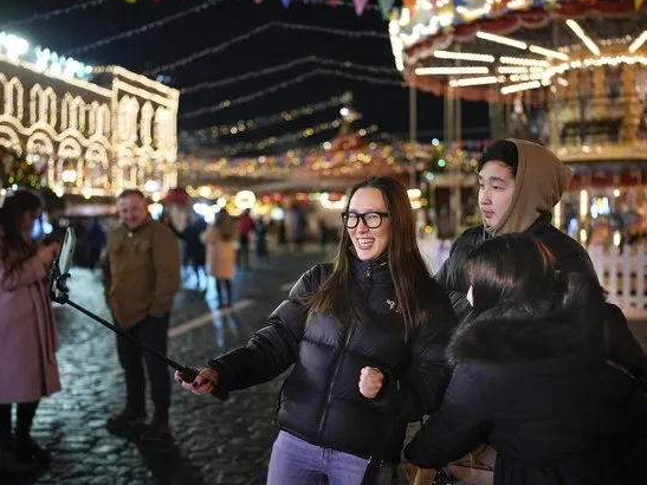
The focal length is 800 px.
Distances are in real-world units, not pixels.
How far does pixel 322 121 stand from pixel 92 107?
85.9ft

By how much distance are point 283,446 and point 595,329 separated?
3.92 feet

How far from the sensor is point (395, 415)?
2.65m

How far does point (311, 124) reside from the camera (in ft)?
184

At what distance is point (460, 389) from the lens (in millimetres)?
2214

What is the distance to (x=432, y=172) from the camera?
72.7 feet

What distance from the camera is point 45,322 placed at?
17.8 feet

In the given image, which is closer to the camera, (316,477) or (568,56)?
(316,477)

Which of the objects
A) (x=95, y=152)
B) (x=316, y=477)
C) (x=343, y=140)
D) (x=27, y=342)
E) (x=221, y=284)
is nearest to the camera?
(x=316, y=477)

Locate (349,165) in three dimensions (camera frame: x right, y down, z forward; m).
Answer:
(1.21, -3.59, 37.12)

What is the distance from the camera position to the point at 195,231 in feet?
59.2

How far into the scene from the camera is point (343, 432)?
8.78 ft

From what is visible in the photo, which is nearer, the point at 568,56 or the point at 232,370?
the point at 232,370

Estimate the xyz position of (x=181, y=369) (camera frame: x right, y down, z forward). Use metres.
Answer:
(-0.47, 0.42, 2.66)

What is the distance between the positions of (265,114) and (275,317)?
45955 mm

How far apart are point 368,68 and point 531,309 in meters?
16.4

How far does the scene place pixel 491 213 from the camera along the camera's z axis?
3.11 meters

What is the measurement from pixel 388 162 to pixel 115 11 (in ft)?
76.9

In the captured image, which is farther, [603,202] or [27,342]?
[603,202]

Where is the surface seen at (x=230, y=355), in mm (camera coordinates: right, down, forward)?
(-336, 406, 2894)

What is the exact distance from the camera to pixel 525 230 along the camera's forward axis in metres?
2.95

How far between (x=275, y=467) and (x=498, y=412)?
0.99 metres

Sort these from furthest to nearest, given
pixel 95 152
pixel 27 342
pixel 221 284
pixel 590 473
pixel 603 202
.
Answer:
pixel 95 152, pixel 603 202, pixel 221 284, pixel 27 342, pixel 590 473
